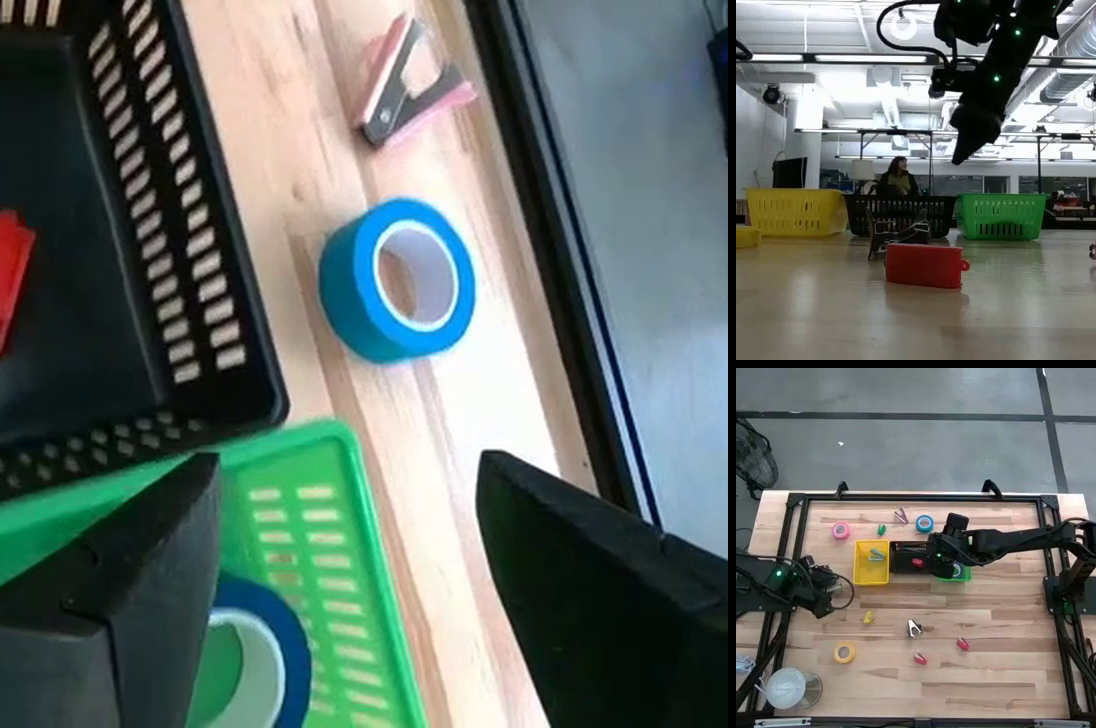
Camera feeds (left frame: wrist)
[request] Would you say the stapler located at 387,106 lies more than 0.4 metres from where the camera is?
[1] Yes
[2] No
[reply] [2] No
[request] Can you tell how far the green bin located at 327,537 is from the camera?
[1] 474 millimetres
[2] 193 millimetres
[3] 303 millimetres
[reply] [2] 193 millimetres
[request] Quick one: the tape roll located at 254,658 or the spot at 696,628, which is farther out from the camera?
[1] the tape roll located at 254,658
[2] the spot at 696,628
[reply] [1] the tape roll located at 254,658
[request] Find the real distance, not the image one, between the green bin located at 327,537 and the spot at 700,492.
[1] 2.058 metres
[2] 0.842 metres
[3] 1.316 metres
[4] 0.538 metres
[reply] [1] 2.058 metres
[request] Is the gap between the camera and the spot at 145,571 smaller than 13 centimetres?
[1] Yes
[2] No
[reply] [1] Yes
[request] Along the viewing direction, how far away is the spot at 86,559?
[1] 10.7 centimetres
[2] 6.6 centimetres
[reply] [2] 6.6 centimetres
